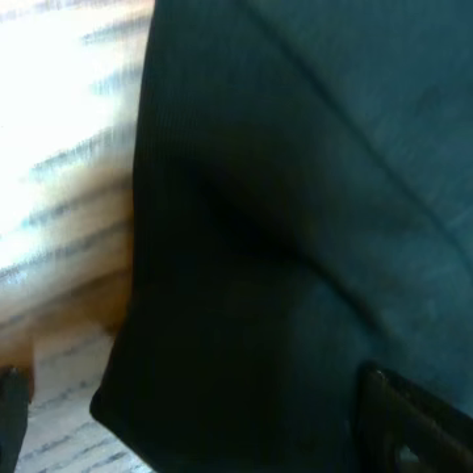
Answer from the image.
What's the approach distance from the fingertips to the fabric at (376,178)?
2.7 cm

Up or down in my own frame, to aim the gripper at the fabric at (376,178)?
up

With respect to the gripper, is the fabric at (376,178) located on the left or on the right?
right

